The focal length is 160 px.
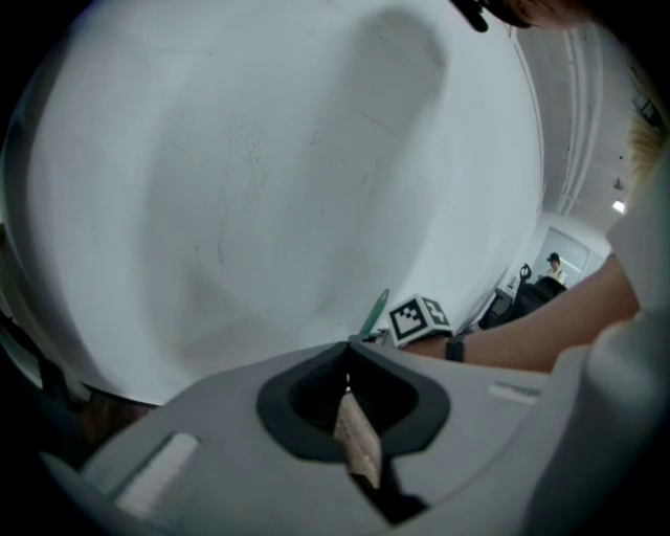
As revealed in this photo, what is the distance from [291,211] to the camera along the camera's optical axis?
0.737 ft

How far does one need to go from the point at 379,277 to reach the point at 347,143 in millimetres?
292

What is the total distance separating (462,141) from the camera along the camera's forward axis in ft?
0.88

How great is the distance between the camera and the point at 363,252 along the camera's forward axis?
32.2 cm

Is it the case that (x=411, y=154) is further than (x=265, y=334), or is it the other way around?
(x=265, y=334)

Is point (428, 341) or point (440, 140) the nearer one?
point (428, 341)

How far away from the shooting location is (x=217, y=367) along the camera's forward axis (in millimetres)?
321

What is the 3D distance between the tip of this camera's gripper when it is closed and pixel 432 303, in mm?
203

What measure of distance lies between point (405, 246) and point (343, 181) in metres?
0.22

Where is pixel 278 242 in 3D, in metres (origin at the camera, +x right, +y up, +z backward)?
(-0.097, 0.039, -0.241)

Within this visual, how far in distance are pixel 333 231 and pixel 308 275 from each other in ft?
0.31

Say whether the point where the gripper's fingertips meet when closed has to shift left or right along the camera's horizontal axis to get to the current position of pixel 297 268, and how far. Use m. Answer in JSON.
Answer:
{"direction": "left", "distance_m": 0.084}

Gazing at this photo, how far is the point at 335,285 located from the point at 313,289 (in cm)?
4.9

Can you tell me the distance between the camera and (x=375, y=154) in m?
0.22

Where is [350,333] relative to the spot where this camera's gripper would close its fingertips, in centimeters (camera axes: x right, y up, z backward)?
(2.3, -15.0, -34.8)

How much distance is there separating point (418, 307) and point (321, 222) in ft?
0.68

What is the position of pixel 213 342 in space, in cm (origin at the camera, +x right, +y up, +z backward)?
(-28.7, -17.3, -28.1)

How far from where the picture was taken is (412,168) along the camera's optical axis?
0.26 metres

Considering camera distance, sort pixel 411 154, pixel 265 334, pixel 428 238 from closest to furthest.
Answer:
pixel 411 154, pixel 265 334, pixel 428 238

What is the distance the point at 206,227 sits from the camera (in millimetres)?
183

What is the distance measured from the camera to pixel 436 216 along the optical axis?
1.176 feet

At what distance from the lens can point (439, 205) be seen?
0.34 metres

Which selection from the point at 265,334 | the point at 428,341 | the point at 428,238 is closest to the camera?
the point at 428,341

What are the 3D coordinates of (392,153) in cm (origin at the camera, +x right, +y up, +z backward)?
(9.1, 19.7, -23.3)

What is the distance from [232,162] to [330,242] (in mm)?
192

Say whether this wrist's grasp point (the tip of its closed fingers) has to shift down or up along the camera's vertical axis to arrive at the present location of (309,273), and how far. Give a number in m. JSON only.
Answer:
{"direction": "up", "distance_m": 0.040}
